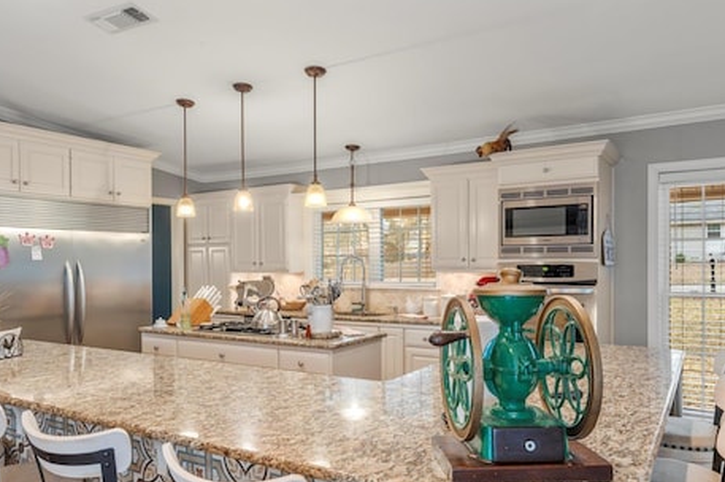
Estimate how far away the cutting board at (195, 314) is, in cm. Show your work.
Endpoints: (169, 318), (211, 318)
Real size ≈ 35.4 cm
Size in pixels = 211 - 169 = 42 px
Focal length ≈ 560 px
Depth = focal length · real size / size in pixels = 560 · 35.4 / 42 = 472.0 cm
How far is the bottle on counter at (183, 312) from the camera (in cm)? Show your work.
Endpoints: (183, 290), (186, 330)
Real size ≈ 32.5 cm
Size in pixels = √((186 - 183)² + (330 - 290)²) = 40 px
Depth = focal length · real size / size in pixels = 560 · 32.5 / 40 = 455.0 cm
